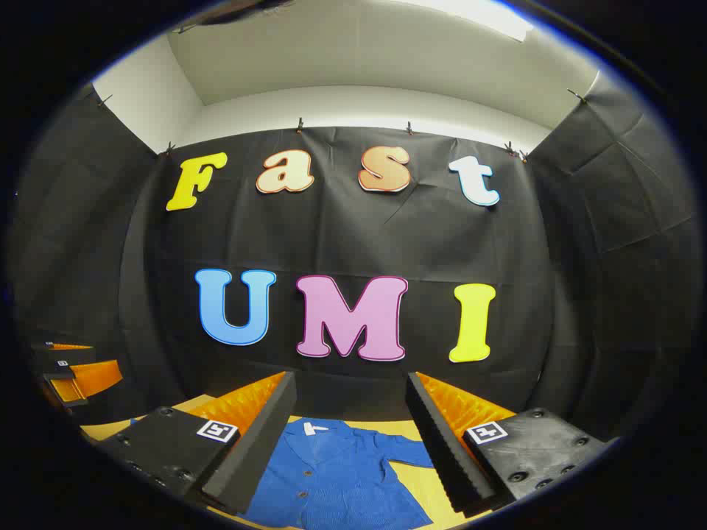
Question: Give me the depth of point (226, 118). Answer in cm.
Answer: about 100.7 centimeters

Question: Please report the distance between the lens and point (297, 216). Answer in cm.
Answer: about 83.0 centimeters

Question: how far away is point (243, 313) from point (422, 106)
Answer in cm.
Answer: about 161.4 centimeters

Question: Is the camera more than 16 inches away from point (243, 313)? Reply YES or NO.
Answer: YES

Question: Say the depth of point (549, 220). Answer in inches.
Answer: about 31.9 inches

